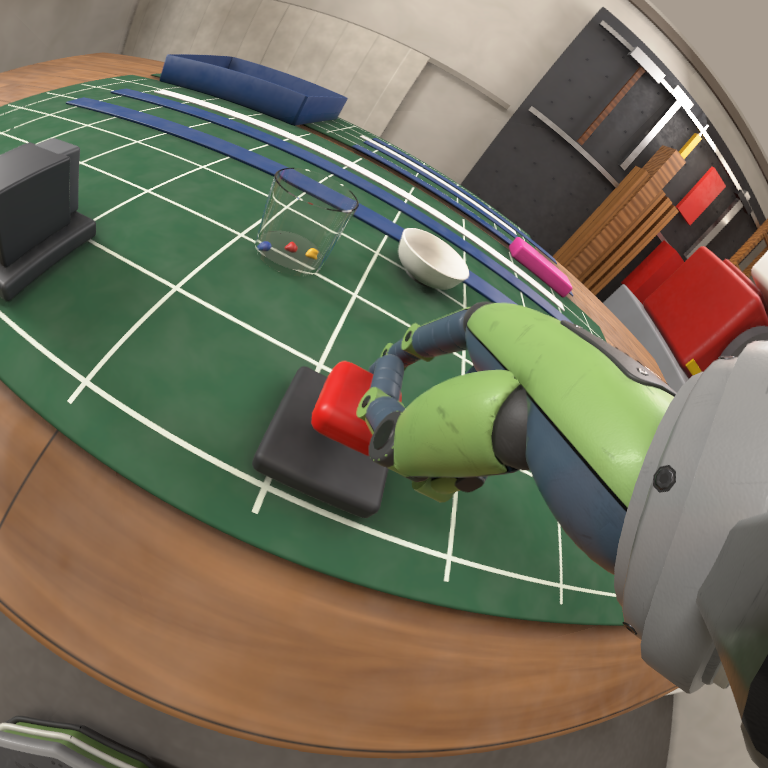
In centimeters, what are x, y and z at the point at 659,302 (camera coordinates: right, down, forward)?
(179.0, -52.9, 172.0)

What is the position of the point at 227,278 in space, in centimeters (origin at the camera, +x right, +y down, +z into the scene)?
(-15.0, -10.1, 30.0)

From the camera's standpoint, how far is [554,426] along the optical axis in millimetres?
63

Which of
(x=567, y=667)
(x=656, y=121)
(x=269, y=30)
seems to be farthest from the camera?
(x=269, y=30)

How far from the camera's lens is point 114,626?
0.120 m

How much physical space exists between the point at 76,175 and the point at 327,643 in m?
0.436

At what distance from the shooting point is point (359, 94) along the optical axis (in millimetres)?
1884

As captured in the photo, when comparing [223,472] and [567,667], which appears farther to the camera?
[567,667]

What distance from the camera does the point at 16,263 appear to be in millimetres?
160

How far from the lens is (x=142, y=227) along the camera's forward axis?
0.279m

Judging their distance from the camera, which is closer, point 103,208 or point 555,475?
point 555,475

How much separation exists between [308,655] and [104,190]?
50.9 centimetres

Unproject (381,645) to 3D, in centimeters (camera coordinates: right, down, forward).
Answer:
(-0.2, 17.9, 19.1)

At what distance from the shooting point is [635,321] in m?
1.750

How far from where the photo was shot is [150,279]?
0.829ft

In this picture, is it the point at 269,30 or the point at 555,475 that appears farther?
the point at 269,30

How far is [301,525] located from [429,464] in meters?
0.145

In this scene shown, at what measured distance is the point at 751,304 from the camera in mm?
1045

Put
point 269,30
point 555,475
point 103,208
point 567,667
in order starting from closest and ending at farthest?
1. point 555,475
2. point 567,667
3. point 103,208
4. point 269,30

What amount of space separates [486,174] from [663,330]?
160.5 cm

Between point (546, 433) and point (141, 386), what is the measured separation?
0.245 metres

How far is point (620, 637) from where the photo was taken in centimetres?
28.5

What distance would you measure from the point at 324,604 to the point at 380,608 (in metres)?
0.041
